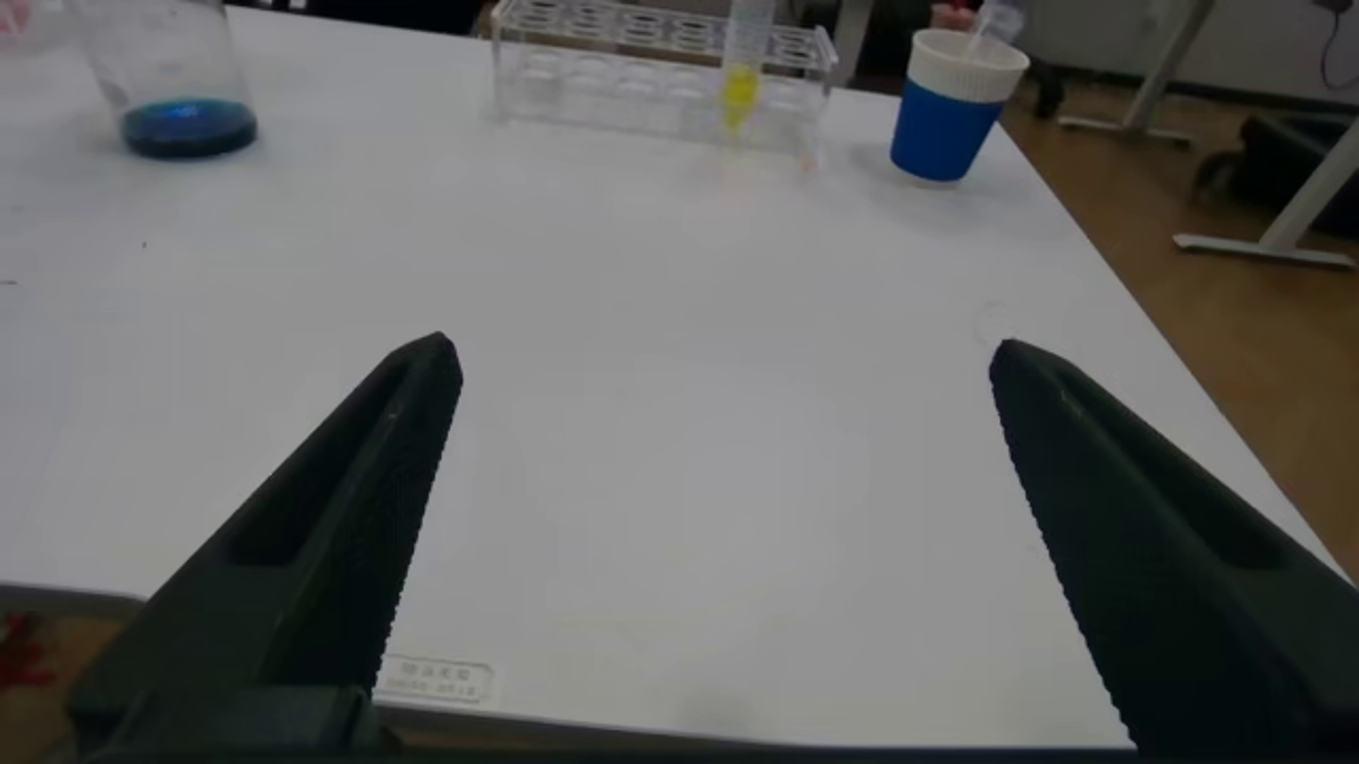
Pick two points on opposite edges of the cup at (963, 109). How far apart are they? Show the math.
Physical span ≈ 6.3 cm
Opposite edges: (903, 97), (997, 117)
Apparent span = sqrt((997 - 903)^2 + (117 - 97)^2) = 96 px
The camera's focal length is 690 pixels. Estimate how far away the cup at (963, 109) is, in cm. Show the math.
Distance = focal length * physical span / apparent span = 690 * 6.3 / 96 = 45.3 cm
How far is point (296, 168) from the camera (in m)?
0.427
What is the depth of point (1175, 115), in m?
2.994
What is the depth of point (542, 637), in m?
0.231
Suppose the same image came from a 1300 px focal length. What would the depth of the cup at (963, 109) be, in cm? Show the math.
Distance = focal length * physical span / apparent span = 1300 * 6.3 / 96 = 85.3 cm
